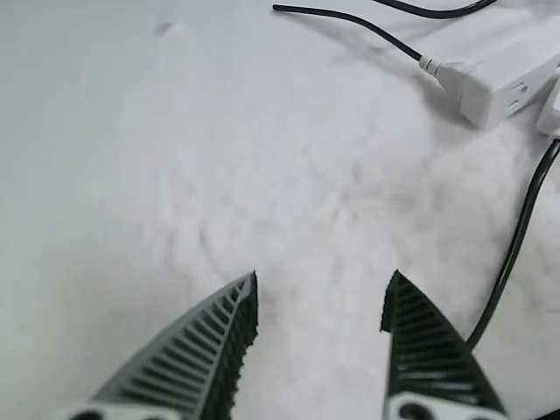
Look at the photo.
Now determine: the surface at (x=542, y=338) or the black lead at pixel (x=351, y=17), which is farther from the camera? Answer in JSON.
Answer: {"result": "black lead at pixel (x=351, y=17)"}
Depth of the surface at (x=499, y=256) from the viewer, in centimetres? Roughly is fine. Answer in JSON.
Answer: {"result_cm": 19}
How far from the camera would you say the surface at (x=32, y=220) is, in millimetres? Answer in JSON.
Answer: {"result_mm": 252}
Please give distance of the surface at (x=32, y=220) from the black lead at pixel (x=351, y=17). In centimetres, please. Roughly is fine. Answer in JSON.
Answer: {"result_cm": 25}
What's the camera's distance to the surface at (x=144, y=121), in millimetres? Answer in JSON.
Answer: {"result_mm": 275}
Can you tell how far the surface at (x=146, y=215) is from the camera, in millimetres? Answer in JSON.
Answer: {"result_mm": 238}
